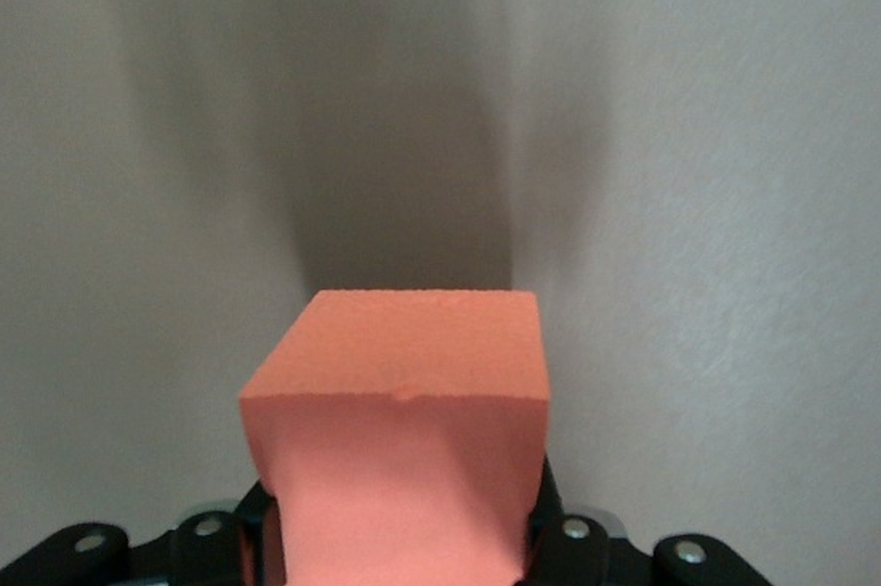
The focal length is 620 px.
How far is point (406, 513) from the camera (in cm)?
12.1
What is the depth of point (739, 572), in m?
0.101
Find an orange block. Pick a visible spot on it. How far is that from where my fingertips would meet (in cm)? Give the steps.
Where the fingertips would meet: pixel (414, 492), depth ≈ 16.4 cm
Orange block: pixel (396, 407), depth ≈ 11.5 cm
Forward = object depth - fingertip depth = 11.5 - 16.4 = -4.9 cm
Right of the fingertips ≈ 0.0 cm
Down from the fingertips ≈ -3.5 cm
Distance = √(forward² + right² + down²) = √((-4.9)² + 0.0² + (-3.5)²) = 6.0 cm
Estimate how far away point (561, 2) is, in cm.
16.7
